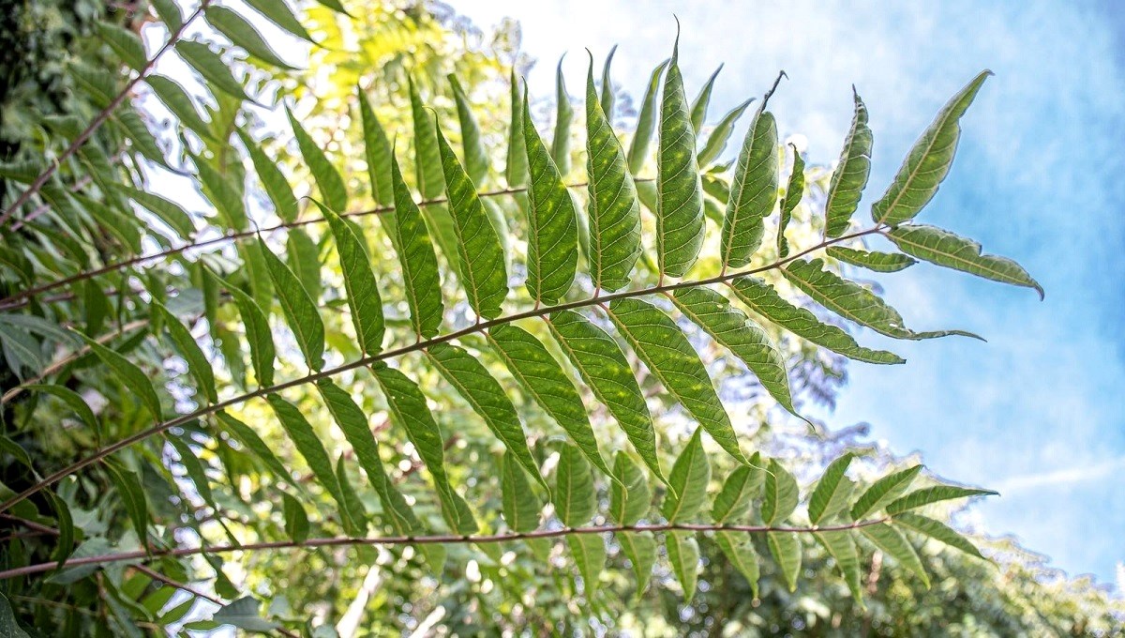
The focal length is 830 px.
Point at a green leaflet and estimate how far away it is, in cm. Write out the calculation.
Position in the image: (676, 179)
Edges: (676, 35), (679, 276)
Span in pixels = √((679 − 676)² + (276 − 35)²) = 241 px
Physical span ≈ 10.5 cm
Distance = focal length × physical span ÷ span in pixels = 830 × 10.5 ÷ 241 = 36.2 cm
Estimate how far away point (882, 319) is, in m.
0.381
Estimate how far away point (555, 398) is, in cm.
40.5
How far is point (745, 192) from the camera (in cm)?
36.9
